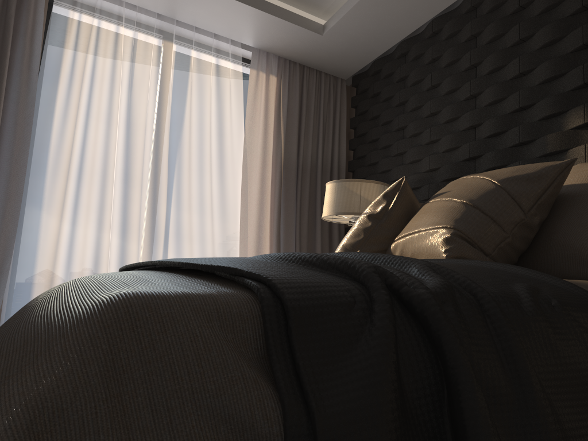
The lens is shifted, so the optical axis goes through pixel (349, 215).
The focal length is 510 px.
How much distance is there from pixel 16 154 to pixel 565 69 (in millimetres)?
3164

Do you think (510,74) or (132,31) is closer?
(510,74)

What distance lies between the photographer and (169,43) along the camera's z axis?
3738mm

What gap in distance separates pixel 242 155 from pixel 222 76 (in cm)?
63

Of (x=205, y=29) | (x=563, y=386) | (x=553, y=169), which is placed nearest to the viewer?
(x=563, y=386)

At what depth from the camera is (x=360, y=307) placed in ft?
1.88

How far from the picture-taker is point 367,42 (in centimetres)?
399

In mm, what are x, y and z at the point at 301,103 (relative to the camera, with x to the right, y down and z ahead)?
(-419, -987, 4434)

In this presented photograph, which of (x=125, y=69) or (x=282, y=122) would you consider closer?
(x=125, y=69)

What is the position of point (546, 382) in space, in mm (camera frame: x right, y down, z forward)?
(252, 213, 646)

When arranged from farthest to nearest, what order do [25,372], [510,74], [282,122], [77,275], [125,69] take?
[282,122] > [125,69] > [77,275] > [510,74] > [25,372]

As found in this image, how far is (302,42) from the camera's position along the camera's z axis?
4050mm

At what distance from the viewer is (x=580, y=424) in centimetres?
65

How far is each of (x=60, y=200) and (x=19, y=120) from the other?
529 millimetres

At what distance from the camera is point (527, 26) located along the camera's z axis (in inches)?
110

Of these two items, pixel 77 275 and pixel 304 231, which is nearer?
pixel 77 275

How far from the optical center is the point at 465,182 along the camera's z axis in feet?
5.68

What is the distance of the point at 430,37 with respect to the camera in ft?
12.0

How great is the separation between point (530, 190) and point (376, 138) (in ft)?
8.68

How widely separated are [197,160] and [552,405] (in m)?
3.58

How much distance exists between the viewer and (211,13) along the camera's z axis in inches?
145

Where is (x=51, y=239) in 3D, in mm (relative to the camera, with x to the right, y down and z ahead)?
(-1868, 149, 3170)

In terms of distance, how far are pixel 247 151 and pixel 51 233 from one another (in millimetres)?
1517
